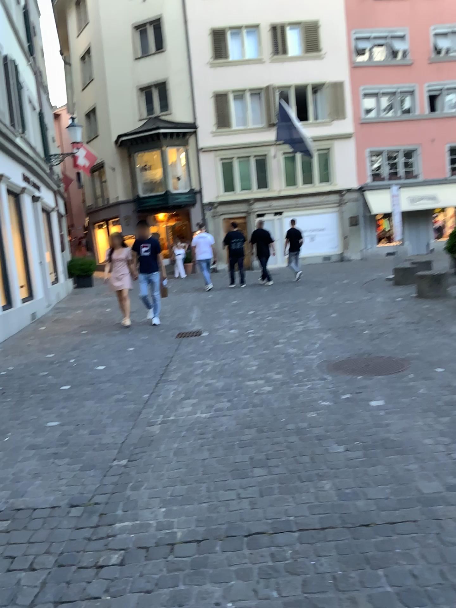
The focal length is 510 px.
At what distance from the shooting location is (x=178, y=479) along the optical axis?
2.74 m

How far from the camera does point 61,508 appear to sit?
2574 millimetres

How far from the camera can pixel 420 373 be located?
4215 mm

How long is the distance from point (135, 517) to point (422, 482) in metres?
1.39

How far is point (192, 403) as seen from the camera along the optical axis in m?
4.04

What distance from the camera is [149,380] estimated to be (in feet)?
15.9

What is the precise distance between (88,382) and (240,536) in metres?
3.08

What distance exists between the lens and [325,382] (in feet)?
13.9

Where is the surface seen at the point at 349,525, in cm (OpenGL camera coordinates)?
(51, -96, -214)

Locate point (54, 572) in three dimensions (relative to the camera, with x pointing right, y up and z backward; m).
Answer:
(-0.70, -1.12, -2.08)

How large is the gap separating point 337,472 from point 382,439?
49 centimetres

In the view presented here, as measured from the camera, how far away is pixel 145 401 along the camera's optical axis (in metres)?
4.21

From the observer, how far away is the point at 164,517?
2.38 metres

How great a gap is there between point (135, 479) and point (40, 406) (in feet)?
5.95

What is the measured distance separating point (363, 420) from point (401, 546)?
1.35 metres

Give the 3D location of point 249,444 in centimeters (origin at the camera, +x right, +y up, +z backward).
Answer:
(14, -90, -311)

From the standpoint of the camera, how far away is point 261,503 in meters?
2.39
